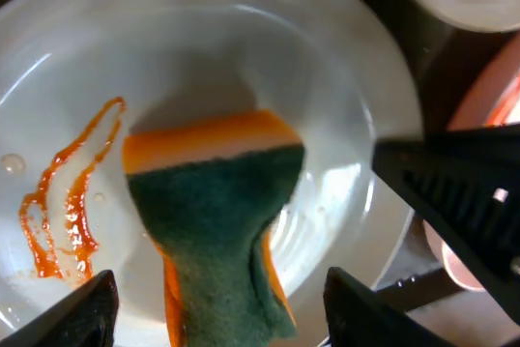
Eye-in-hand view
Verify: TCP axis passes within 0.8 cm of the green-and-orange sponge near (x=217, y=217).
nope
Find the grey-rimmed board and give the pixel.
not visible
